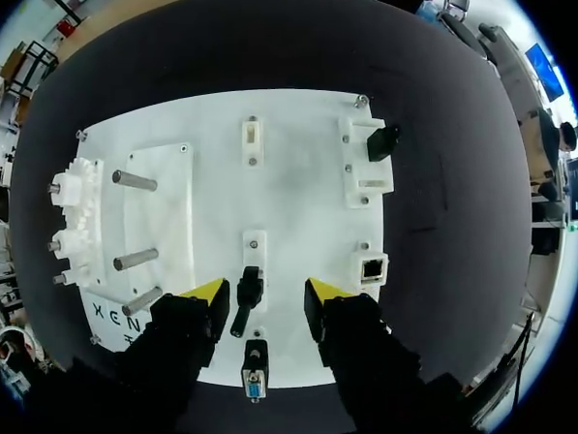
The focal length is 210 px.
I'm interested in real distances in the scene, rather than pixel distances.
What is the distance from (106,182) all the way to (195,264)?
0.114 metres

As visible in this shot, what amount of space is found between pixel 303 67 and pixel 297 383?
0.928 ft

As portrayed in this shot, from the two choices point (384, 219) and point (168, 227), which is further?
point (384, 219)

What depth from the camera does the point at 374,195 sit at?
0.137 metres

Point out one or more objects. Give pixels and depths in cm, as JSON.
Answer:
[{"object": "square Ethernet socket", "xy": [372, 267], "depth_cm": 12.5}, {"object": "slim black USB connector", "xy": [248, 294], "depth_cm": 9.4}, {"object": "blue-faced multi-pin plug", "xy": [255, 375], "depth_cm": 9.4}]

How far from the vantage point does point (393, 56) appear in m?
0.151

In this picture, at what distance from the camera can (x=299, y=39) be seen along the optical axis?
0.472 feet

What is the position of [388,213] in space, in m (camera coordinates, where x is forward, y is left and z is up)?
(0.150, -0.080, 0.002)

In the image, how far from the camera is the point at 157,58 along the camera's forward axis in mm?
134

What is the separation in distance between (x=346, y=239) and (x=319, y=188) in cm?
4.0

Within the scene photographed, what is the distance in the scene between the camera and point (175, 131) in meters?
0.131

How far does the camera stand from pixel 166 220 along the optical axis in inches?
4.96

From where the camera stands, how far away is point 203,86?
13.9cm

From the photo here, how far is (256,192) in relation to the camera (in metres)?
0.136

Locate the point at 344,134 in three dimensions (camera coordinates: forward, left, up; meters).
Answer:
(0.127, -0.038, 0.055)

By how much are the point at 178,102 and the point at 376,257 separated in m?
0.190

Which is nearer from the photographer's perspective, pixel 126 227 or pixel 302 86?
pixel 126 227
